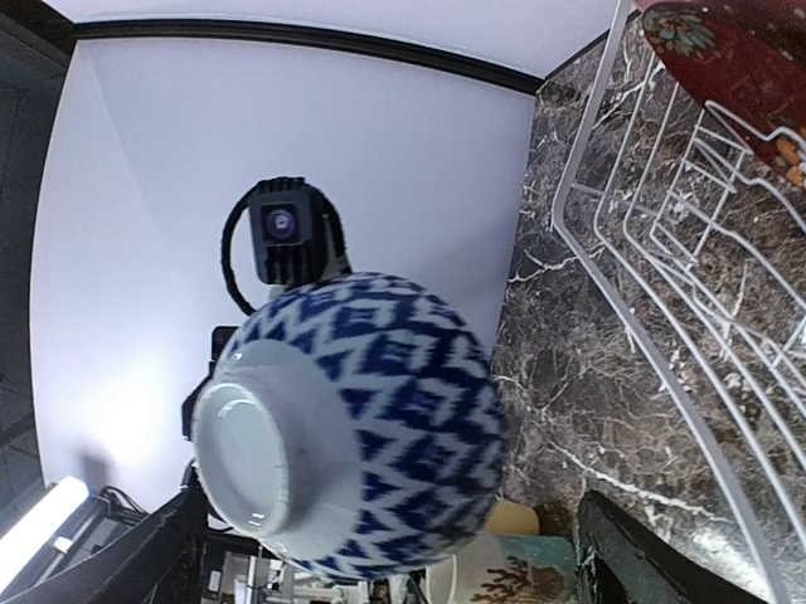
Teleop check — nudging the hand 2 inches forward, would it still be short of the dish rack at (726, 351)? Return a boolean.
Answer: true
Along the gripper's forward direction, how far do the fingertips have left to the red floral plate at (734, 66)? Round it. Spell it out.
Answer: five inches
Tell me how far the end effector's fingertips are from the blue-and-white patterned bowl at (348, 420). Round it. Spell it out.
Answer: one inch
